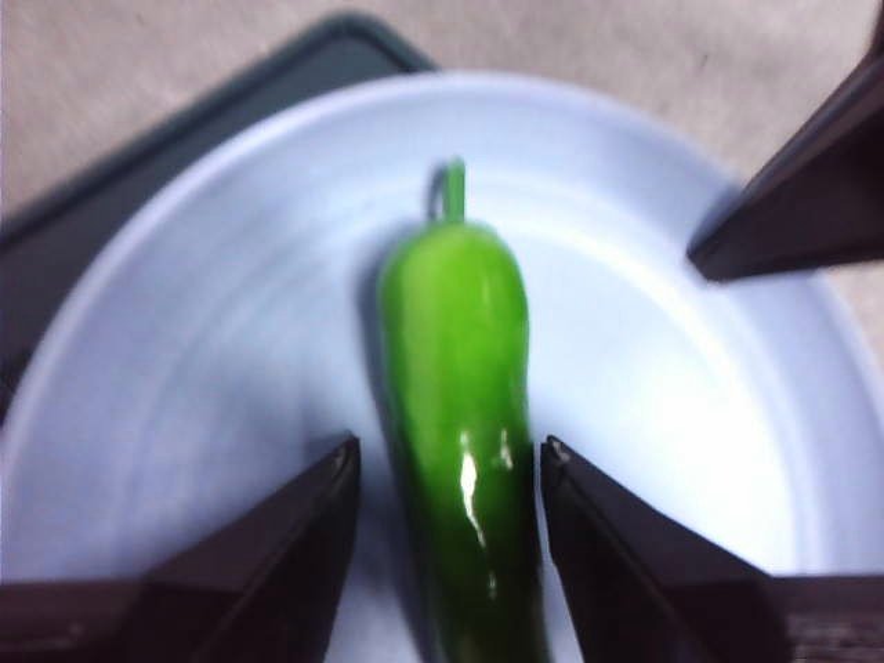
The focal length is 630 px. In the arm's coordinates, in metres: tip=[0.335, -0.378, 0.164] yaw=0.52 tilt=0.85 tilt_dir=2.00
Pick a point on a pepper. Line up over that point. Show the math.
Pepper: at (456, 359)
Spot straight below the gripper: (451, 459)
Error right in the picture: about 0.000 m
Error up in the picture: about 0.015 m
Picture right, in the arm's axes = (cos(yaw), sin(yaw)) = (cos(0.52), sin(0.52)) = (0.868, 0.497)
Picture up, in the arm's axes = (-sin(yaw), cos(yaw)) = (-0.497, 0.868)
Move = error right * picture right + error up * picture up = 0.000 * (0.868, 0.497) + 0.015 * (-0.497, 0.868) = (-0.007, 0.013) m
New position = tip + move = (0.335, -0.378) + (-0.007, 0.013) = (0.328, -0.365) m
Distance to move = sqrt((-0.007)^2 + 0.013^2) = 0.015 m
Lined up before moving (within 0.02 m)? 0.015 < 0.02, so yes
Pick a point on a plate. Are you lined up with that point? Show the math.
Plate: at (663, 388)
Spot straight below the gripper: (451, 459)
Error right in the picture: about 0.063 m
Error up in the picture: about 0.031 m
Picture right, in the arm's axes = (cos(yaw), sin(yaw)) = (cos(0.52), sin(0.52)) = (0.868, 0.497)
Picture up, in the arm's axes = (-sin(yaw), cos(yaw)) = (-0.497, 0.868)
Move = error right * picture right + error up * picture up = 0.063 * (0.868, 0.497) + 0.031 * (-0.497, 0.868) = (0.039, 0.058) m
New position = tip + move = (0.335, -0.378) + (0.039, 0.058) = (0.374, -0.320) m
Distance to move = sqrt(0.039^2 + 0.058^2) = 0.070 m
Lined up (within 0.02 m)? 0.070 >= 0.02, so no
